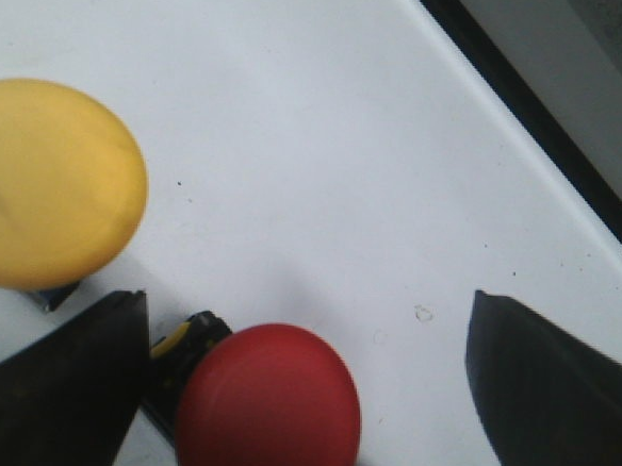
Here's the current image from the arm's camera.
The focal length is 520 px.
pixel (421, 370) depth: 21.3 cm
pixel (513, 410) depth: 9.8 cm
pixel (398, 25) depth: 24.0 cm
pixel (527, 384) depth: 9.3 cm
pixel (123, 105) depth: 17.6 cm
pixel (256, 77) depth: 20.1 cm
